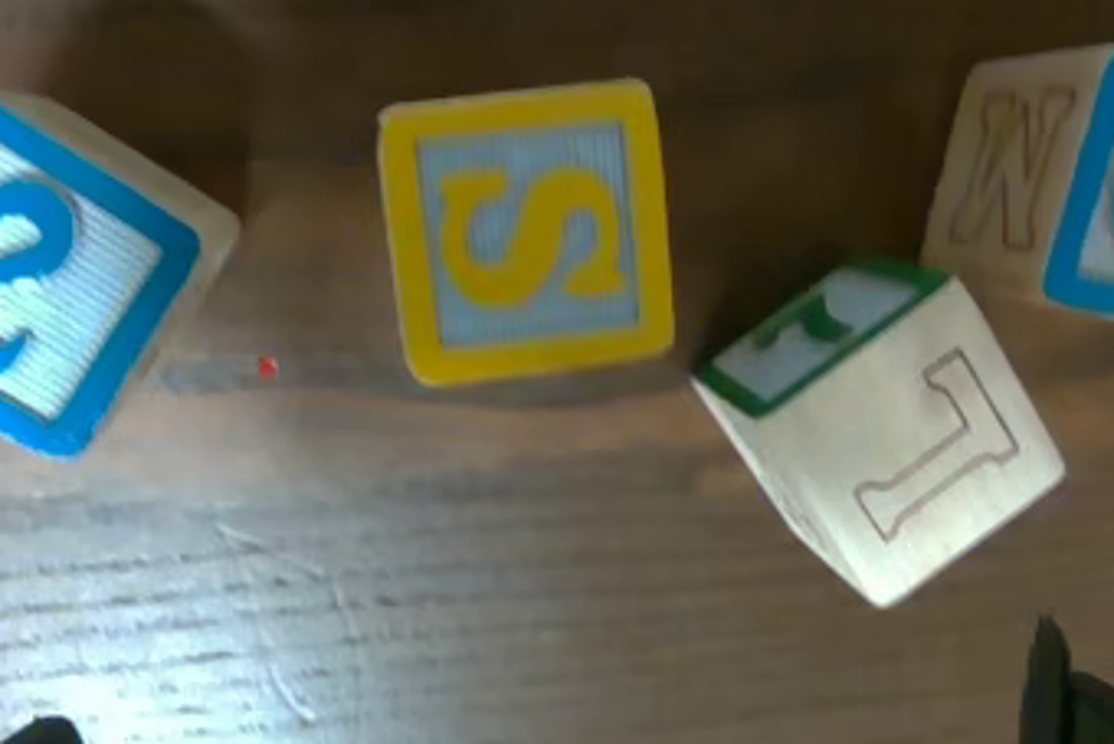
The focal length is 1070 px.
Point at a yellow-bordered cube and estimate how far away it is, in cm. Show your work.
Position in the image: (522, 175)
Endpoints: (513, 92), (543, 372)
Apparent span = sqrt((543 - 513)^2 + (372 - 92)^2) = 282 px
Physical span: about 3.0 cm
Depth = focal length * physical span / apparent span = 1070 * 3.0 / 282 = 11.4 cm
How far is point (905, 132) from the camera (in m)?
0.15
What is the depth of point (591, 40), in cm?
14.0
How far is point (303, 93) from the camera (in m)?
0.14
